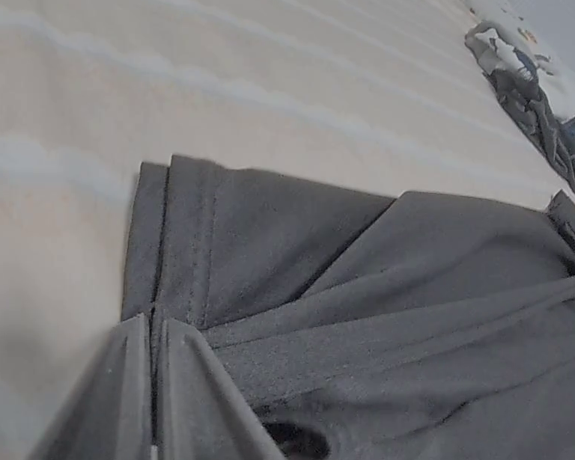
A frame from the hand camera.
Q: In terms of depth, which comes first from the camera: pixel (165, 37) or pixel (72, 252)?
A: pixel (72, 252)
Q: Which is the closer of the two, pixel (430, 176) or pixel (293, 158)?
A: pixel (293, 158)
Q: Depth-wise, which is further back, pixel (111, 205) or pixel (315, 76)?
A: pixel (315, 76)
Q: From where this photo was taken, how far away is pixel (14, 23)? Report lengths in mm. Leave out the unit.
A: 126
